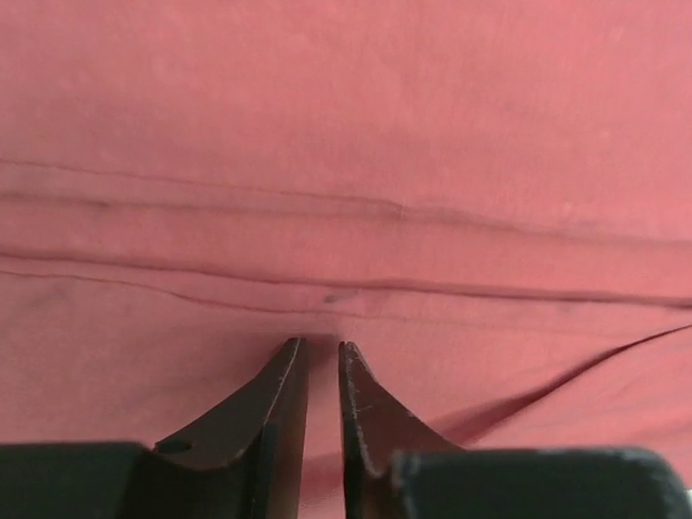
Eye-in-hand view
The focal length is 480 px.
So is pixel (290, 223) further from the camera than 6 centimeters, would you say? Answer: Yes.
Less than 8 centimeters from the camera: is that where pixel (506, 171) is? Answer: No.
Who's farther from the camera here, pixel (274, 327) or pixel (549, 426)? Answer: Pixel (549, 426).
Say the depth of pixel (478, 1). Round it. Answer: 15 centimeters.
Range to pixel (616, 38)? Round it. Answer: 17 centimeters.
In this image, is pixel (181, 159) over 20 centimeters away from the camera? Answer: No.
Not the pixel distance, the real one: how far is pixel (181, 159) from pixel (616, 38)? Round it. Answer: 15 centimeters.
